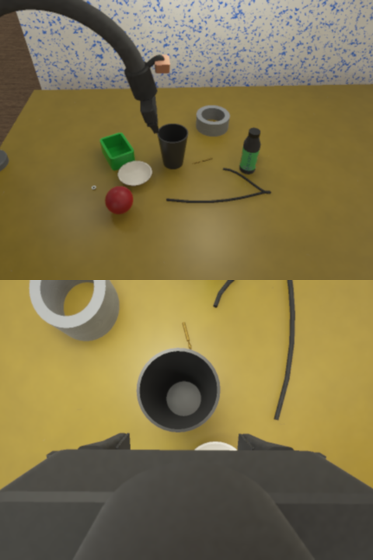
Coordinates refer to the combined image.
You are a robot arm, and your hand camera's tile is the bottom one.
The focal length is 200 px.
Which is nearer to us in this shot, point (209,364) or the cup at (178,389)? point (209,364)
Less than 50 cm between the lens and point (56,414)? Yep
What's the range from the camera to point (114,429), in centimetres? The camera is 30.8 cm from point (114,429).
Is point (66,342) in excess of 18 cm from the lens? Yep
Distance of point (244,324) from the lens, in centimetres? I'd estimate 29.6 cm.
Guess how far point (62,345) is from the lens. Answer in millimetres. 308 mm from the camera.
